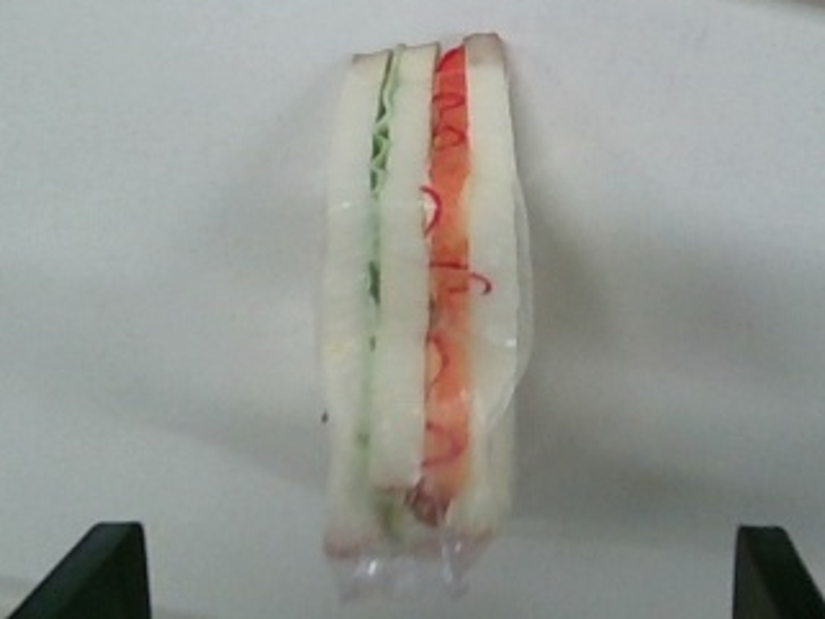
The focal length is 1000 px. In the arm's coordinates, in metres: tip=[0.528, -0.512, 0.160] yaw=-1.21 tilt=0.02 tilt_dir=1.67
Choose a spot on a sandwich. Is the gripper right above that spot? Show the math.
Sandwich: at (425, 317)
Spot straight below the gripper: (477, 381)
Gap right in the picture ≈ -0.013 m
Gap up in the picture ≈ 0.014 m
Picture right, in the arm's axes = (cos(yaw), sin(yaw)) = (cos(-1.21), sin(-1.21)) = (0.353, -0.936)
Picture up, in the arm's axes = (-sin(yaw), cos(yaw)) = (0.936, 0.353)
Move = gap right × picture right + gap up × picture up = -0.013 × (0.353, -0.936) + 0.014 × (0.936, 0.353) = (0.009, 0.017) m
New position = tip + move = (0.528, -0.512) + (0.009, 0.017) = (0.537, -0.495) m
Distance to move = √(0.009² + 0.017²) = 0.019 m
Lined up (within 0.02 m)? 0.019 < 0.02, so yes
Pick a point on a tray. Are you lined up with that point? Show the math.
Tray: at (798, 283)
Spot straight below the gripper: (477, 381)
Gap right in the picture ≈ 0.097 m
Gap up in the picture ≈ 0.006 m
Picture right, in the arm's axes = (cos(yaw), sin(yaw)) = (cos(-1.21), sin(-1.21)) = (0.353, -0.936)
Picture up, in the arm's axes = (-sin(yaw), cos(yaw)) = (0.936, 0.353)
Move = gap right × picture right + gap up × picture up = 0.097 × (0.353, -0.936) + 0.006 × (0.936, 0.353) = (0.040, -0.089) m
New position = tip + move = (0.528, -0.512) + (0.040, -0.089) = (0.568, -0.601) m
Distance to move = √(0.040² + (-0.089)²) = 0.098 m
Lined up (within 0.02 m)? 0.098 ≥ 0.02, so no
